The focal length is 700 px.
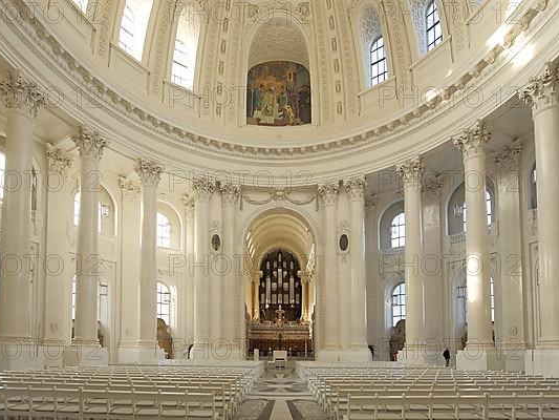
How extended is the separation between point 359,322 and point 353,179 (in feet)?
24.3

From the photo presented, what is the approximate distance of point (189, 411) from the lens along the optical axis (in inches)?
467

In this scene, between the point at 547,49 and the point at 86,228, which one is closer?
the point at 547,49

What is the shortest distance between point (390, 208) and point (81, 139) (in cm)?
1934

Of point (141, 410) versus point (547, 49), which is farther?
point (547, 49)

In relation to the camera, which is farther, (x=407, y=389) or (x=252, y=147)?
(x=252, y=147)

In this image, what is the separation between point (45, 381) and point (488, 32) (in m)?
21.5

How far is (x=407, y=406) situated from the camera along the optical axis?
1194cm

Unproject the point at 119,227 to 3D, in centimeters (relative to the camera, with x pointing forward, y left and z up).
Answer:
(3616, 826, -89)

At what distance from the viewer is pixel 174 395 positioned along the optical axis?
34.9 feet

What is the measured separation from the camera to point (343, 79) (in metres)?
38.2

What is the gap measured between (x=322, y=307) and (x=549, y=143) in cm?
1836

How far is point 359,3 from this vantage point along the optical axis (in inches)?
1439

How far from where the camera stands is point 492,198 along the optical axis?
112ft

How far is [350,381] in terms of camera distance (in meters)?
14.4

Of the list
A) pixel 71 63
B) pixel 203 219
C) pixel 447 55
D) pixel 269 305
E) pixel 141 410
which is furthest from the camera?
pixel 269 305

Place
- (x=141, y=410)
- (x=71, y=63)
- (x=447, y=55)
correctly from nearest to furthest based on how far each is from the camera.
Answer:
(x=141, y=410) → (x=71, y=63) → (x=447, y=55)

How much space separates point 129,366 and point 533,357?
1317cm

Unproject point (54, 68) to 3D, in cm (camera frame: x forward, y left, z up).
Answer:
(2530, 813, 509)

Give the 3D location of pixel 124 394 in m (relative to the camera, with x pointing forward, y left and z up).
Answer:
(10.72, 2.37, -2.81)

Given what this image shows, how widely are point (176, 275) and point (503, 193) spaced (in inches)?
731

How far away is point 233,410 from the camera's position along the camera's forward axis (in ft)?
51.2

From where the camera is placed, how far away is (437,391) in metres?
11.5
